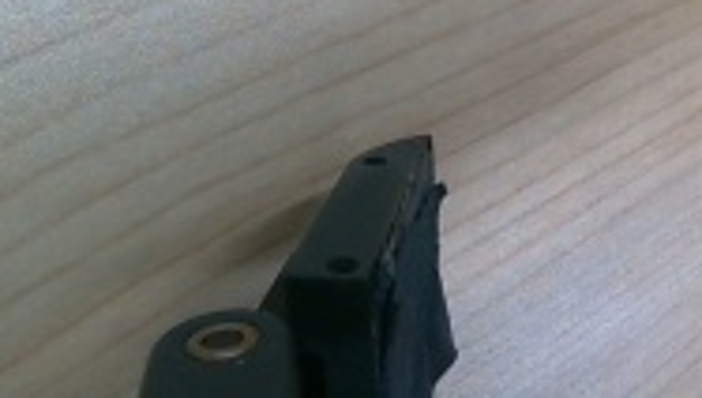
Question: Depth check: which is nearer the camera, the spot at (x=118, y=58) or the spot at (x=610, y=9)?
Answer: the spot at (x=118, y=58)

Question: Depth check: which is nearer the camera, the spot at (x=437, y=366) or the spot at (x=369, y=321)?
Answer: the spot at (x=369, y=321)

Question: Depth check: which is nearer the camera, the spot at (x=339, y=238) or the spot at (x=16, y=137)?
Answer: the spot at (x=339, y=238)

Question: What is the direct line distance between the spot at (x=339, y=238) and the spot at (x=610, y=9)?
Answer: 7.9 cm

